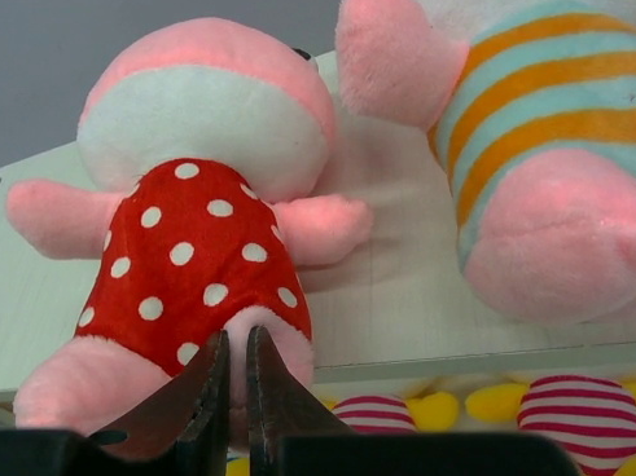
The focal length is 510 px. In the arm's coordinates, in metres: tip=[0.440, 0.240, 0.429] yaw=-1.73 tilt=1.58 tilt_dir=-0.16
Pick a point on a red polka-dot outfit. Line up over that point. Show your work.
Red polka-dot outfit: pixel (185, 252)
Spot straight below the gripper: (241, 341)
Error right in the image ≈ -0.012 m
Error up in the image ≈ 0.027 m
Image right, in the arm's axes = (cos(yaw), sin(yaw)) = (cos(-1.73), sin(-1.73)) = (-0.159, -0.987)
Image up, in the arm's axes = (-sin(yaw), cos(yaw)) = (0.987, -0.159)
Move = error right × image right + error up × image up = -0.012 × (-0.159, -0.987) + 0.027 × (0.987, -0.159) = (0.029, 0.008) m
New position = tip + move = (0.440, 0.240) + (0.029, 0.008) = (0.469, 0.248) m
Length of the move = √(0.029² + 0.008²) = 0.030 m
Lined up to begin with (within 0.02 m)? 0.030 ≥ 0.02, so no
